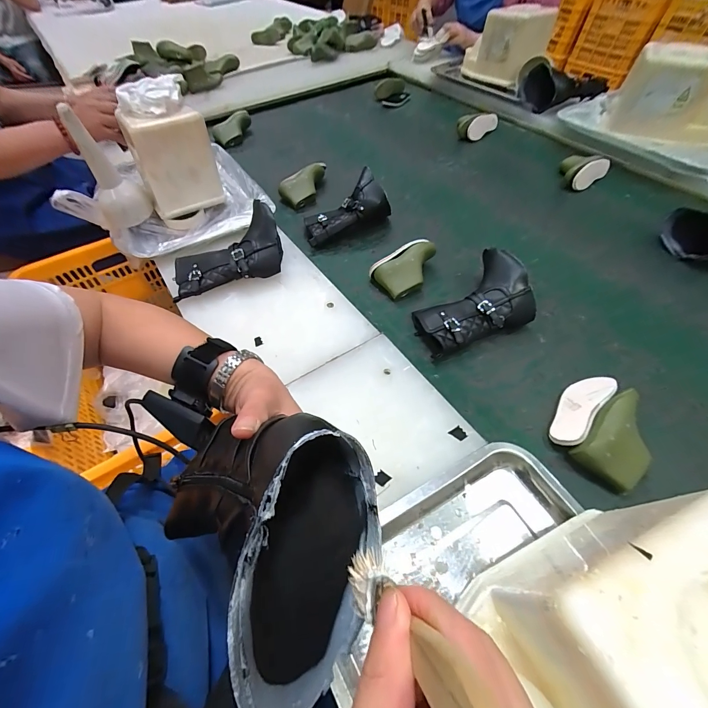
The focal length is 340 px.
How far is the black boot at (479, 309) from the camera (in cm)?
55.9
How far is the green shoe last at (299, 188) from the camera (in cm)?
80.8
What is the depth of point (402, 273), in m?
0.595
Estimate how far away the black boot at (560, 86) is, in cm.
98.2
